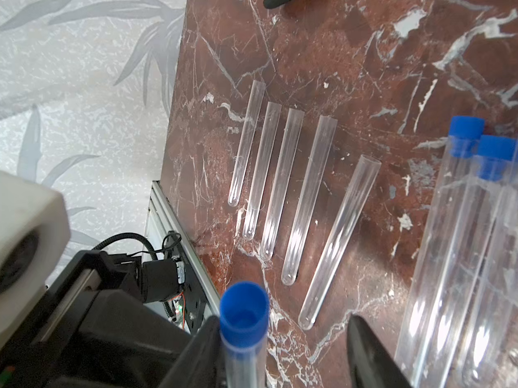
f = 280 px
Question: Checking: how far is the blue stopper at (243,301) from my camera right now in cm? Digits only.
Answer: 8.7

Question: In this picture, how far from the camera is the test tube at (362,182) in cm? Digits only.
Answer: 20.6

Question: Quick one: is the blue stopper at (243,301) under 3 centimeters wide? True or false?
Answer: true

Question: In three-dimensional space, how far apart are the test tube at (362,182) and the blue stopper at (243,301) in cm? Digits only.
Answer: 14.1

